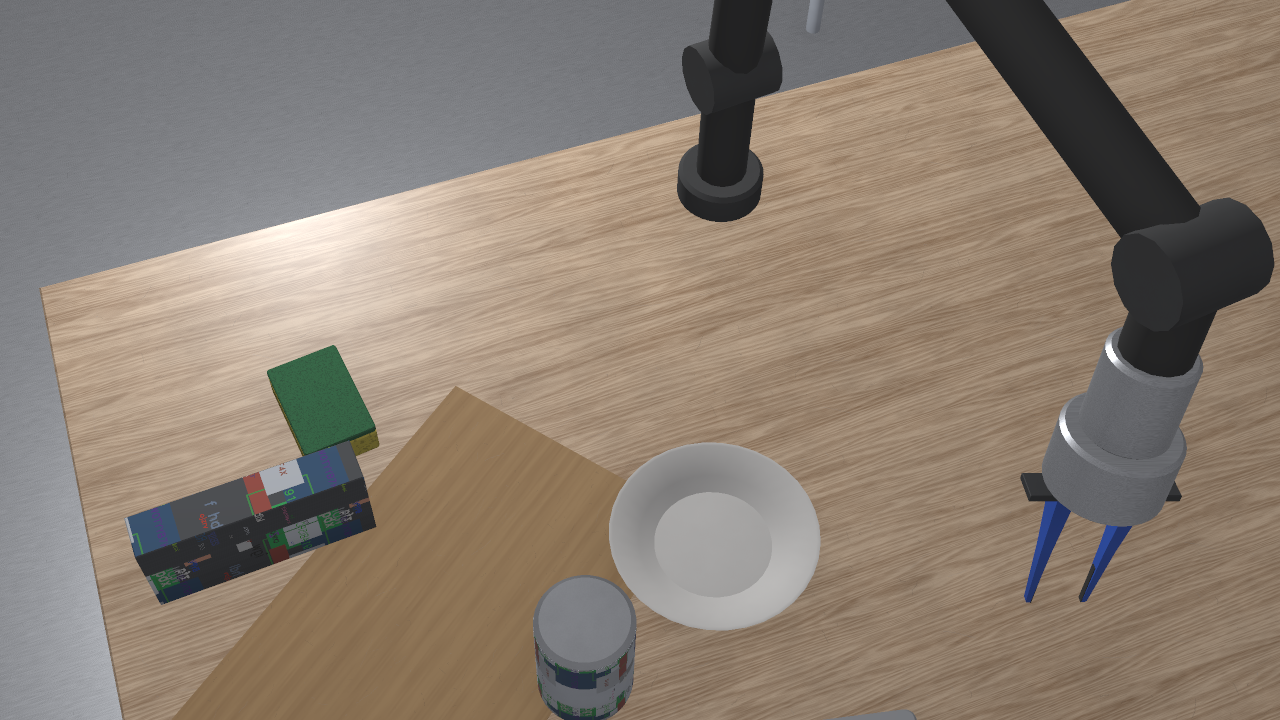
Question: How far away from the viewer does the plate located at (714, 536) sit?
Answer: 119.7 centimeters.

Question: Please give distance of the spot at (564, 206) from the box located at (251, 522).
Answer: 45.7 centimeters.

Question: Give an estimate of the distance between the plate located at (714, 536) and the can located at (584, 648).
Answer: 20.9 centimeters.

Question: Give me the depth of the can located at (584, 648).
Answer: 102.4 centimeters.

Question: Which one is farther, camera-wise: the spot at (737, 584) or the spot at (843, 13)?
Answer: The spot at (843, 13).

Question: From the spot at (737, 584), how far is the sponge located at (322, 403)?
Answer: 38.0 centimeters.

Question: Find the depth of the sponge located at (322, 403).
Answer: 122.8 centimeters.

